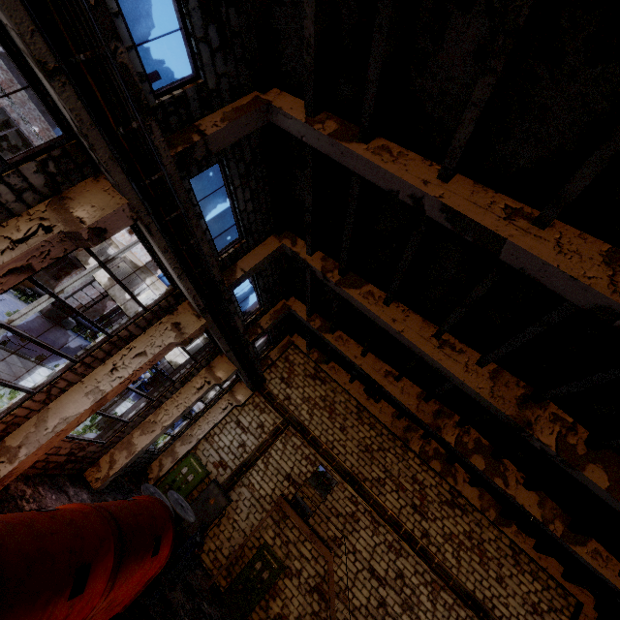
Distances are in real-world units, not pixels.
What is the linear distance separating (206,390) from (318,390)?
670 cm

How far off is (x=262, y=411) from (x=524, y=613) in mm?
14194

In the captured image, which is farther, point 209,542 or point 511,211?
point 209,542

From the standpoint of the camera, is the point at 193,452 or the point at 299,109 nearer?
the point at 299,109

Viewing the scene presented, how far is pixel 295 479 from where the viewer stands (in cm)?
1529

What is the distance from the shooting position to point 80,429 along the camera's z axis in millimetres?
14914

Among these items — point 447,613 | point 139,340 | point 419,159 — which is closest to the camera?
point 419,159

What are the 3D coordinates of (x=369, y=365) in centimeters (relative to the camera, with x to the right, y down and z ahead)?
(253, 237, 1318)

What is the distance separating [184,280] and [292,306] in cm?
748

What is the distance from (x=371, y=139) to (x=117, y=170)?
174 inches

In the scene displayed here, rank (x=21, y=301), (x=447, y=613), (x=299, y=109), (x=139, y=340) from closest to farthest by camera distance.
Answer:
(x=299, y=109) → (x=139, y=340) → (x=447, y=613) → (x=21, y=301)

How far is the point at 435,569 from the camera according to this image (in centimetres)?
1361

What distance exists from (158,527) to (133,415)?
464cm

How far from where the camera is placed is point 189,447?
15570mm

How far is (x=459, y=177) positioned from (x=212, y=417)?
1546 cm

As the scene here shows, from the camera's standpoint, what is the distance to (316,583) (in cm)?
1341

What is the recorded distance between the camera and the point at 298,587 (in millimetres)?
13352

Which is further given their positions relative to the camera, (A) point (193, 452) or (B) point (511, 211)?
(A) point (193, 452)

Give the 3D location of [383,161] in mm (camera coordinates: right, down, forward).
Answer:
(1344, -2732, 5695)

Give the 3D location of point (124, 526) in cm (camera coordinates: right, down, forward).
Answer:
(-407, 475, 680)

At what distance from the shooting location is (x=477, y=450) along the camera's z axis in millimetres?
11641

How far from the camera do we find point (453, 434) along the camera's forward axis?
1191 centimetres

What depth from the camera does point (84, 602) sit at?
5.40 m
